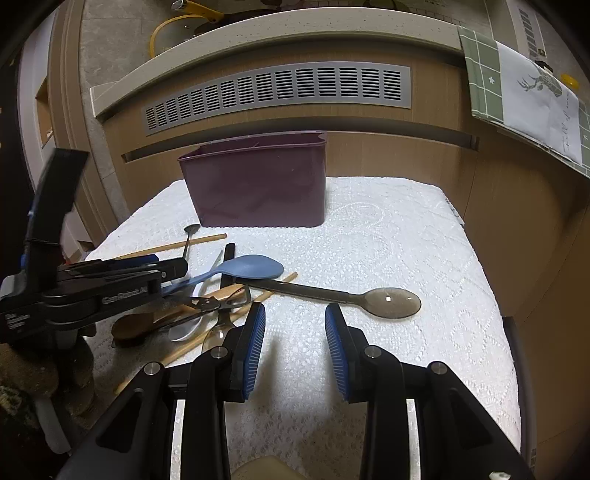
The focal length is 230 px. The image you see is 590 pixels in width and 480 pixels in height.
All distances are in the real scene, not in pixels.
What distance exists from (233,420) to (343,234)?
0.729 ft

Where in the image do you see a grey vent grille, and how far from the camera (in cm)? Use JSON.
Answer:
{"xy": [277, 96], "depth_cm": 34.1}

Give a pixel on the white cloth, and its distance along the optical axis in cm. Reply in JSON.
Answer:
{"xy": [387, 240], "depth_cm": 24.7}

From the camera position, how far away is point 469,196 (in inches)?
13.95

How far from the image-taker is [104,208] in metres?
0.50

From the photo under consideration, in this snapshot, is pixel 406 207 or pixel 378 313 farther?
pixel 406 207

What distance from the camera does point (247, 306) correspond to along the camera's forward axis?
189 millimetres

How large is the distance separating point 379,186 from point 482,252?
333mm

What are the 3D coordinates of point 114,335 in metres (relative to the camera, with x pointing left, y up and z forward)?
(0.174, -0.082, 0.157)

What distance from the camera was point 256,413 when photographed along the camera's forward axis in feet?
0.39

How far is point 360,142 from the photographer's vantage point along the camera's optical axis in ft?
1.20

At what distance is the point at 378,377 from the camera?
6.3 centimetres

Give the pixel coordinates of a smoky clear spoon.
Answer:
[391,303]

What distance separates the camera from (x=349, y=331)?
94mm

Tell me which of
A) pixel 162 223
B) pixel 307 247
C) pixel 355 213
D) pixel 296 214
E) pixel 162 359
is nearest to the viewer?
pixel 162 359

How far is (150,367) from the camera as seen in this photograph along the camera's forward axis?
0.209 feet

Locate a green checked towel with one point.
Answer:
[524, 100]

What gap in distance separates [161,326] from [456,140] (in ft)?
1.71

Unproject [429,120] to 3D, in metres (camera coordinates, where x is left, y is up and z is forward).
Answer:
(-0.239, 0.229, 0.299)

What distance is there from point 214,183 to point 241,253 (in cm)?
9.4
